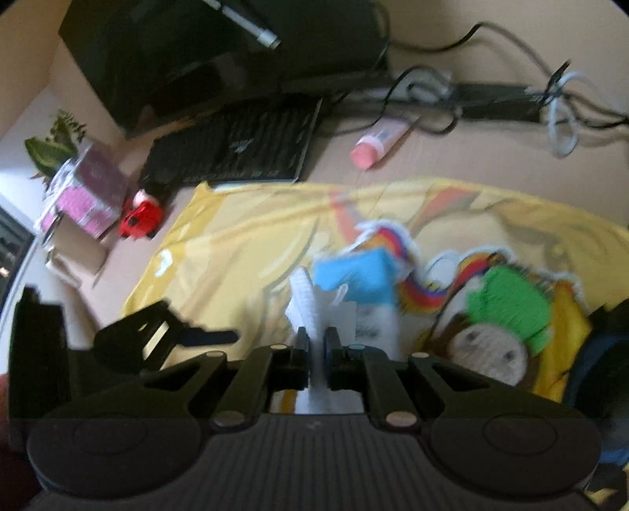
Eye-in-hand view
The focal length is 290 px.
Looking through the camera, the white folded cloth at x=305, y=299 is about 14.9 cm away.
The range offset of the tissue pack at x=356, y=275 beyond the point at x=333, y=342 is 10.3 cm.
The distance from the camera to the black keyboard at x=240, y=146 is 38.8 cm.
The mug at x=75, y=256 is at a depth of 42.4 cm.
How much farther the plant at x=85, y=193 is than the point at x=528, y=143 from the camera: 18.9 cm.
